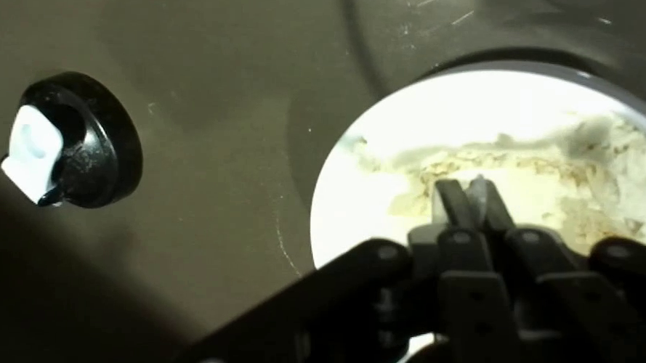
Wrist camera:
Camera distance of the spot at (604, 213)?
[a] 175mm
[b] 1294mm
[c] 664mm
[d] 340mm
[a]
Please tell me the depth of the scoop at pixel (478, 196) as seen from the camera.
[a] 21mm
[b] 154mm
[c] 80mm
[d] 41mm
[b]
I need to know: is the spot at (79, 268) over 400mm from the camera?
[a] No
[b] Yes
[b]
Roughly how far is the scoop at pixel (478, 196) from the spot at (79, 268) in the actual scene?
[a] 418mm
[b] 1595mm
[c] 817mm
[a]
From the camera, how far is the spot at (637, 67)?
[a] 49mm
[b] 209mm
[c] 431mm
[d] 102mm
[b]
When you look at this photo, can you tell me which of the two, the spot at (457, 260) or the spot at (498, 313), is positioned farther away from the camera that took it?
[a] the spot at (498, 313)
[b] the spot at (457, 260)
[b]
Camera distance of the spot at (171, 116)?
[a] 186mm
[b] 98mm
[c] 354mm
[c]
